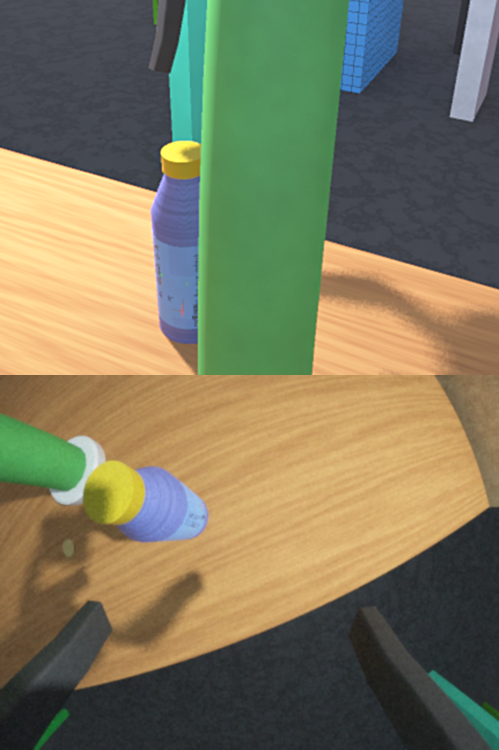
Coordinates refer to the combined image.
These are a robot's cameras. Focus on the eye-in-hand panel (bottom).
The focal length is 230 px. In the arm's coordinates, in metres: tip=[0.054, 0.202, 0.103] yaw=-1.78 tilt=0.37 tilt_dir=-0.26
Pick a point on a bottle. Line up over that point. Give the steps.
Bottle: pixel (158, 509)
Where the gripper would land: (237, 569)
Offset right in the image ≈ -0.039 m
Offset up in the image ≈ 0.051 m
Image right, in the arm's axes = (cos(yaw), sin(yaw)) = (cos(-1.78), sin(-1.78)) = (-0.208, -0.978)
Image up, in the arm's axes = (-sin(yaw), cos(yaw)) = (0.978, -0.208)
Move = offset right · image right + offset up · image up = -0.039 · (-0.208, -0.978) + 0.051 · (0.978, -0.208) = (0.058, 0.028) m
New position = tip + move = (0.054, 0.202) + (0.058, 0.028) = (0.112, 0.230) m
Length of the move = √(0.058² + 0.028²) = 0.064 m
Lined up before moving (within 0.02 m)? 0.064 ≥ 0.02, so no
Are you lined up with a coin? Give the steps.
Coin: pixel (68, 548)
Where the gripper would land: (237, 569)
Offset right in the image ≈ -0.222 m
Offset up in the image ≈ 0.025 m
Image right, in the arm's axes = (cos(yaw), sin(yaw)) = (cos(-1.78), sin(-1.78)) = (-0.208, -0.978)
Image up, in the arm's axes = (-sin(yaw), cos(yaw)) = (0.978, -0.208)
Move = offset right · image right + offset up · image up = -0.222 · (-0.208, -0.978) + 0.025 · (0.978, -0.208) = (0.071, 0.212) m
New position = tip + move = (0.054, 0.202) + (0.071, 0.212) = (0.125, 0.414) m
Length of the move = √(0.071² + 0.212²) = 0.224 m
Lined up (within 0.02 m)? 0.224 ≥ 0.02, so no
